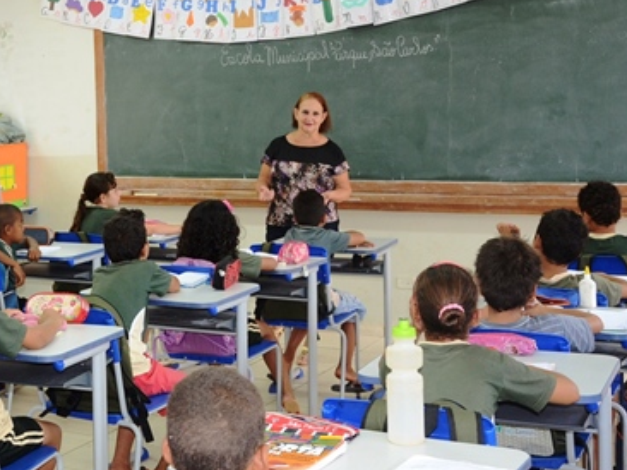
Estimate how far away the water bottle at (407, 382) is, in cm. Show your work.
Edge pixels: (402, 319), (406, 445)
Physical size: about 26.3 cm
Size in the image = sqrt((406 - 402)^2 + (445 - 319)^2) = 126 px
Focal length: about 1190 px
Depth = focal length * physical size / size in the image = 1190 * 26.3 / 126 = 248.4 cm
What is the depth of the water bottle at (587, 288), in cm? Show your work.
Edge pixels: (588, 267), (588, 308)
Physical size: about 14.3 cm
Size in the image = 308 - 267 = 41 px
Depth = focal length * physical size / size in the image = 1190 * 14.3 / 41 = 415.0 cm
